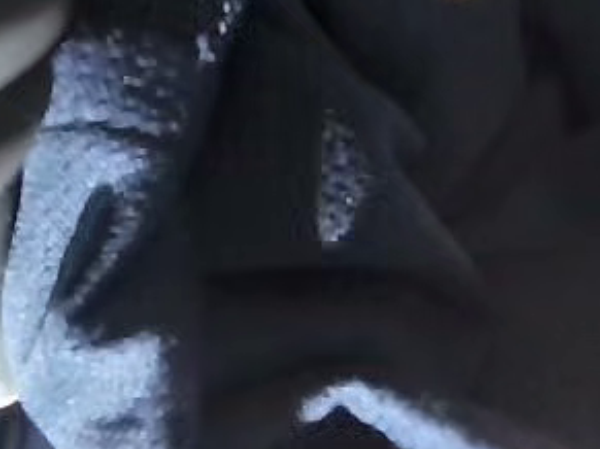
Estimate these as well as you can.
(1) Distance of the spot at pixel column 54, row 336 from the lens in centimeters? No need to be exact. Use a full sentence.
Solution: Along the camera's viewing axis, the spot at pixel column 54, row 336 is 6 cm out.
(2) How much distance separates the camera from the spot at pixel column 38, row 186 in centimeters? No need to be exact. Use a full sentence.
Solution: The camera sees the spot at pixel column 38, row 186 at a depth of 6 cm.
(3) How far into the scene is the spot at pixel column 46, row 27, counting from the camera in centimeters? No need to be exact. Use a full sentence.
Solution: From the lens, the spot at pixel column 46, row 27 is about 5 cm away.
(4) Give me the range from the camera to the spot at pixel column 50, row 392. [centimeters] No need to be exact. Use a full sentence.
Solution: In this image, the depth of the spot at pixel column 50, row 392 is roughly 6 cm.
(5) So how far away from us is the spot at pixel column 34, row 120 in this picture in centimeters? No need to be exact. Use a full sentence.
Solution: The estimated depth of the spot at pixel column 34, row 120 from the camera is 6 cm.
(6) Estimate the real-world distance between the spot at pixel column 50, row 392 and the spot at pixel column 38, row 186. [centimeters] No need to be exact. Use a full sentence.
Solution: The spot at pixel column 38, row 186 lies at a distance from the spot at pixel column 50, row 392 of about 2 cm.
(7) Can you tell how far the spot at pixel column 46, row 101 is from the camera in centimeters? No need to be exact. Use a full sentence.
Solution: The camera's distance to the spot at pixel column 46, row 101 comes out to 6 cm.
(8) please estimate depth for the spot at pixel column 75, row 371
[centimeters] No need to be exact. Use a full sentence.
Solution: Looking through the camera, the spot at pixel column 75, row 371 is about 6 cm away.
